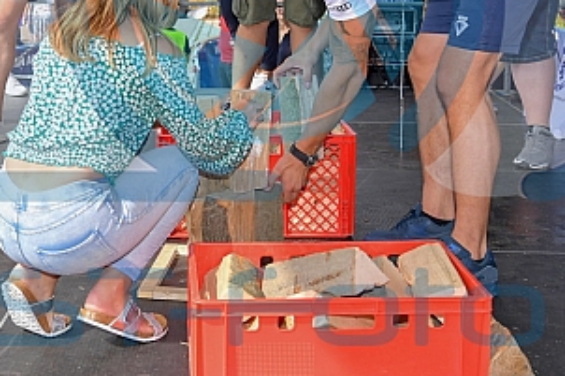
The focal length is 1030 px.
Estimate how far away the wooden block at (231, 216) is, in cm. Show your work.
Edges: (188, 215), (283, 212)
Real span ≈ 29.8 cm
Span in the image = √((283 - 188)² + (215 - 212)²) = 95 px
Depth = focal length × real span / span in the image = 1030 × 29.8 / 95 = 323.1 cm
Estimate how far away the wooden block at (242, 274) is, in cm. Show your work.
Edges: (215, 276), (260, 276)
Real span ≈ 11.1 cm
Span in the image = 260 - 215 = 45 px
Depth = focal length × real span / span in the image = 1030 × 11.1 / 45 = 254.1 cm
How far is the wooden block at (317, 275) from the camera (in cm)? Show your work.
Edges: (262, 286), (385, 275)
Real span ≈ 30.4 cm
Span in the image = √((385 - 262)² + (286 - 275)²) = 123 px
Depth = focal length × real span / span in the image = 1030 × 30.4 / 123 = 254.6 cm
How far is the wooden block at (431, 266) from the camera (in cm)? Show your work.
Edges: (425, 243), (451, 297)
Real span ≈ 15.1 cm
Span in the image = √((451 - 425)² + (297 - 243)²) = 60 px
Depth = focal length × real span / span in the image = 1030 × 15.1 / 60 = 259.2 cm
